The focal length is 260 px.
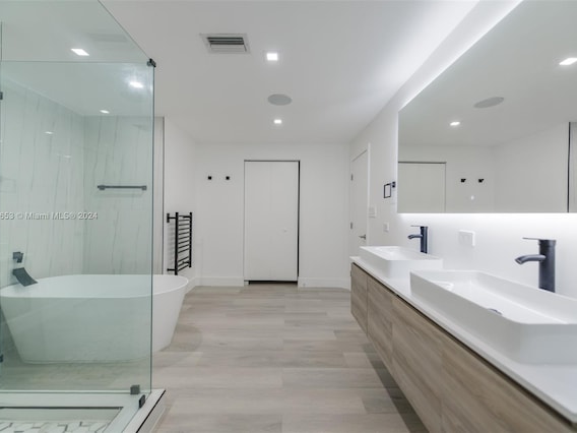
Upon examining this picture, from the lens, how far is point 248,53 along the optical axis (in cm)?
188

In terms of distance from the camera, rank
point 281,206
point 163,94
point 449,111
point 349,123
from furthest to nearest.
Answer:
point 281,206 → point 349,123 → point 163,94 → point 449,111

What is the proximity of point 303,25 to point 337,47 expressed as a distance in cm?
31

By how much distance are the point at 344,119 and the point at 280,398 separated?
285 centimetres

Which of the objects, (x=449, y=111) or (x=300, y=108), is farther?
(x=300, y=108)

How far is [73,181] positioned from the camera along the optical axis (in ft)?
5.74

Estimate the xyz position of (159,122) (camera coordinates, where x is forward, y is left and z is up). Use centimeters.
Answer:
(324, 157, 115)

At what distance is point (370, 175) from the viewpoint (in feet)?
10.7

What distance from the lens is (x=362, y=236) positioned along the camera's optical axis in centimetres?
352

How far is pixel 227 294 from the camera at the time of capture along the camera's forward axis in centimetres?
390

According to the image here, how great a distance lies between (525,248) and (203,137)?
3.93 meters

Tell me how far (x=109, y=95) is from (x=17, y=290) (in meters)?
1.39

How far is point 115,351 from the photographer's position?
176 cm

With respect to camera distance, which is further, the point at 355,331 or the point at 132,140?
the point at 355,331

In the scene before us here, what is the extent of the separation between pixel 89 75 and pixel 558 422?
2756mm

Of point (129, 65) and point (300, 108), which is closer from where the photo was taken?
point (129, 65)

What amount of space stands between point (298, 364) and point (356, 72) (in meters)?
2.39

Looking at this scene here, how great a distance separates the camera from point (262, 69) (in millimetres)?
2084

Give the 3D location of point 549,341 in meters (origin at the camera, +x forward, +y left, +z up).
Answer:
(0.71, -0.72, -0.34)

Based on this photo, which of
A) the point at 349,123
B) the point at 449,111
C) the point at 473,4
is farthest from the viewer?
the point at 349,123

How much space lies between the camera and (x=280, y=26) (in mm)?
1607

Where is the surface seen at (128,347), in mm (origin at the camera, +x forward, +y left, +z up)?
(1778, 1069, -874)

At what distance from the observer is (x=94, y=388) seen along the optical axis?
5.38 feet
